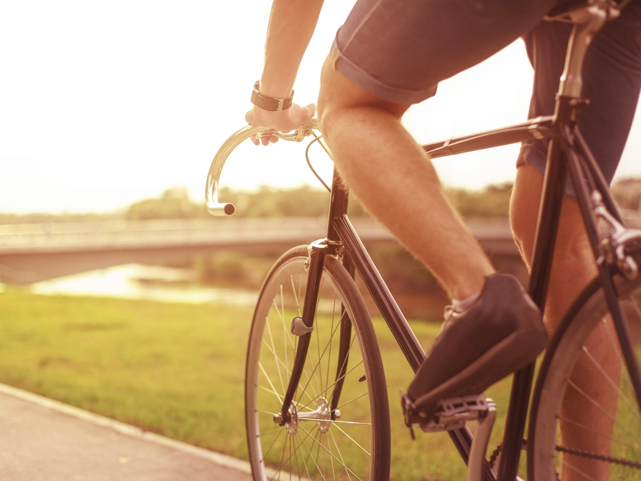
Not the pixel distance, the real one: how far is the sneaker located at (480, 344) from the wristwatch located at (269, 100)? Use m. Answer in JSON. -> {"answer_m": 0.706}
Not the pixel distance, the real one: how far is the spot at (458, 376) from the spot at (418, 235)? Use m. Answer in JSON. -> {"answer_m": 0.215}
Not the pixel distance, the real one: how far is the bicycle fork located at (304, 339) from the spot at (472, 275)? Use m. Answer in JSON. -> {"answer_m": 0.673}
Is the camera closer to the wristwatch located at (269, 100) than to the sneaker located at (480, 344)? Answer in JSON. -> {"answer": false}
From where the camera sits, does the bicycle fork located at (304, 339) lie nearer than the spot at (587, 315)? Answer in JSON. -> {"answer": false}
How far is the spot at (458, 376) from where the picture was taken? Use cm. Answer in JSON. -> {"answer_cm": 110.0}
